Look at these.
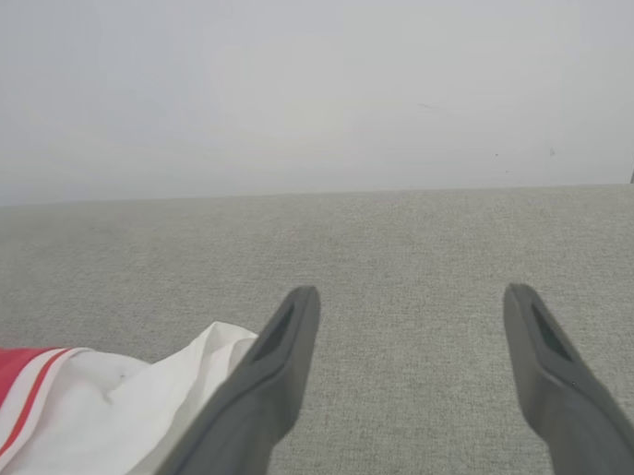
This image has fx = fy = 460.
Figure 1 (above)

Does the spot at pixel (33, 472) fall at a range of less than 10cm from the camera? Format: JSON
{"answer": false}
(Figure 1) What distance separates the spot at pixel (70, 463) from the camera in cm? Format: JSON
{"answer_cm": 19.4}
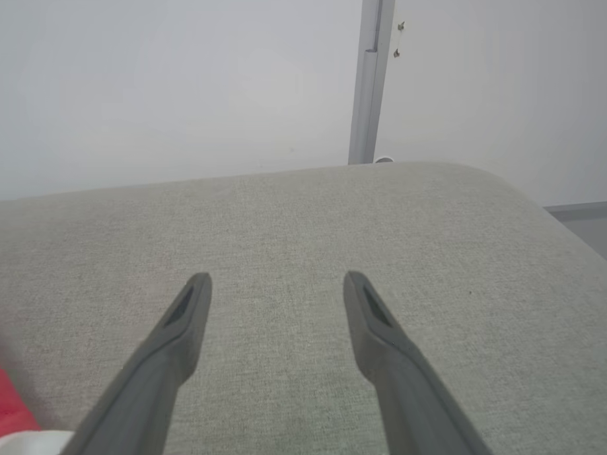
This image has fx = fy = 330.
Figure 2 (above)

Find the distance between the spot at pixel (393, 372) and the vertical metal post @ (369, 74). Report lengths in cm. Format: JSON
{"answer_cm": 56.0}
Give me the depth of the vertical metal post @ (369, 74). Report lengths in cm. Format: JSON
{"answer_cm": 54.8}
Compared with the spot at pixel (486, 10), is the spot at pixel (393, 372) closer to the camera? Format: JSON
{"answer": true}
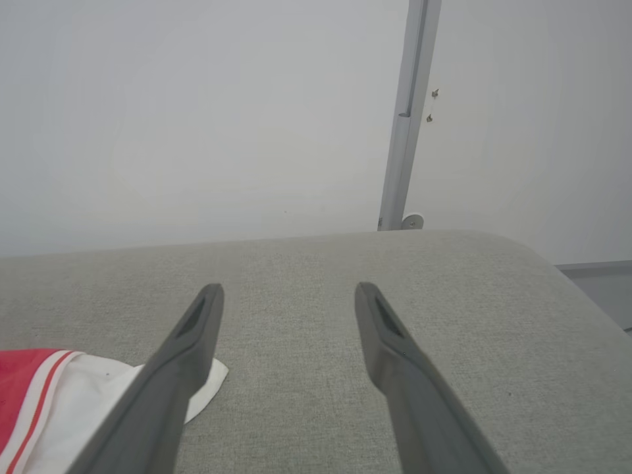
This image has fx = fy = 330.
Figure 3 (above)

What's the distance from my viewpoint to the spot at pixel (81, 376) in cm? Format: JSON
{"answer_cm": 19.6}
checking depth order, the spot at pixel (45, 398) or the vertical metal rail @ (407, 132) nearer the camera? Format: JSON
{"answer": "spot at pixel (45, 398)"}
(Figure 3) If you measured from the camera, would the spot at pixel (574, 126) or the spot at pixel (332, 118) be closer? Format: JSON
{"answer": "spot at pixel (332, 118)"}
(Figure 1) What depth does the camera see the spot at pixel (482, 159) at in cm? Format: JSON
{"answer_cm": 51.9}
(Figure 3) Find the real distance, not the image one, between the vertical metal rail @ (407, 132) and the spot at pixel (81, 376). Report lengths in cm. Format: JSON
{"answer_cm": 54.8}
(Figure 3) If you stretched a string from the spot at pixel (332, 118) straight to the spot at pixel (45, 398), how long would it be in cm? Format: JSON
{"answer_cm": 44.9}
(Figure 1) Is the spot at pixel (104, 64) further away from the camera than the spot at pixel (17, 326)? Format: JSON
{"answer": true}
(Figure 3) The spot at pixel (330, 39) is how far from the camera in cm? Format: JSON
{"answer_cm": 42.2}
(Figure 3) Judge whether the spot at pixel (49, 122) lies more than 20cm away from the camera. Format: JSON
{"answer": true}
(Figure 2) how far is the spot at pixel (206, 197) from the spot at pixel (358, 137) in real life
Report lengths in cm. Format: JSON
{"answer_cm": 36.6}
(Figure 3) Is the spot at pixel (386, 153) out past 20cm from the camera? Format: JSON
{"answer": true}
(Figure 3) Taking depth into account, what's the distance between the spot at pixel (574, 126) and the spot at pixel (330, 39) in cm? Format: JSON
{"answer_cm": 48.4}
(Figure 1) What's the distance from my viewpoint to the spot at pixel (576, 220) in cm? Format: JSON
{"answer_cm": 31.8}
